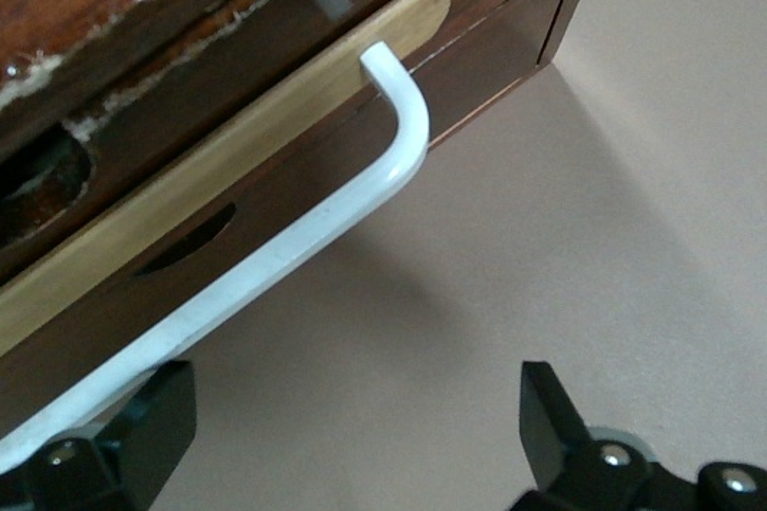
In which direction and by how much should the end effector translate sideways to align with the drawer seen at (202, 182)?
Looks like 0.038 metres left.
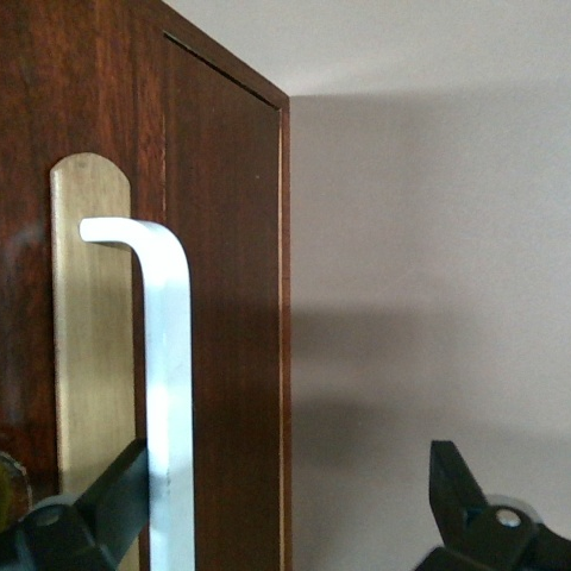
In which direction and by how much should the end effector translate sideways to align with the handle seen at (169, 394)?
Looks like 0.036 metres left.
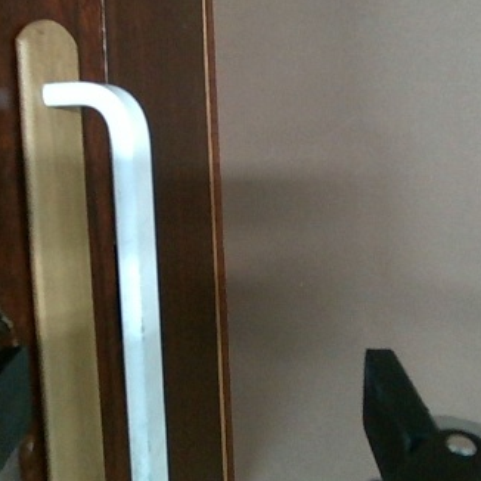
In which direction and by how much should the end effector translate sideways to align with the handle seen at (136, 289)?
Looks like 0.020 metres left.
